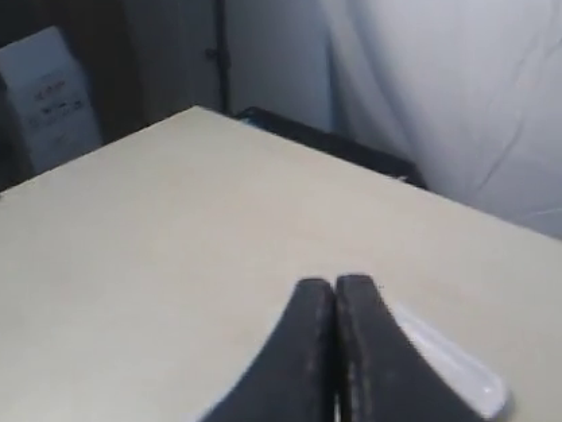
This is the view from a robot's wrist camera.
* **point x=305, y=10 distance from lens:** 129.4 cm
* **point x=250, y=169 distance from lens:** 107.0 cm
* **point x=159, y=333 distance from lens:** 77.5 cm
* **point x=107, y=268 distance from lens:** 88.8 cm
* **point x=243, y=35 distance from lens:** 147.8 cm
